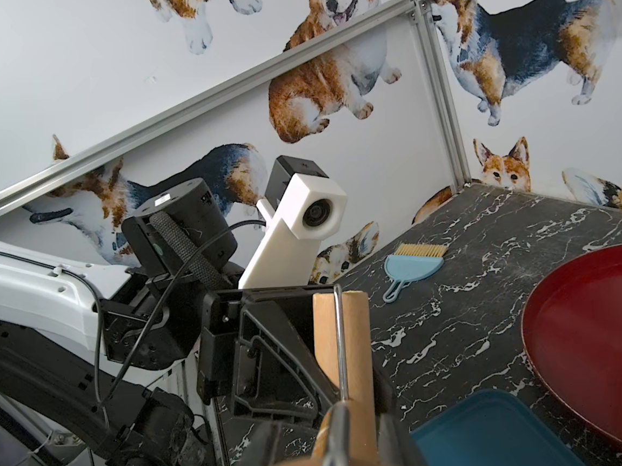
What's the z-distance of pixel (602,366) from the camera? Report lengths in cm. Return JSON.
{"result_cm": 38.7}
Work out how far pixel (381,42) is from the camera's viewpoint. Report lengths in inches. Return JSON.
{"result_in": 30.3}
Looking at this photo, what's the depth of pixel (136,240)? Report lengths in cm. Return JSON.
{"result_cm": 30.1}
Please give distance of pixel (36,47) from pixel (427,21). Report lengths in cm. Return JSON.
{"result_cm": 72.8}
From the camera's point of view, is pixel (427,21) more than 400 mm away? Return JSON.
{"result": true}
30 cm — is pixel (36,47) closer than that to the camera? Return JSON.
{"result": false}
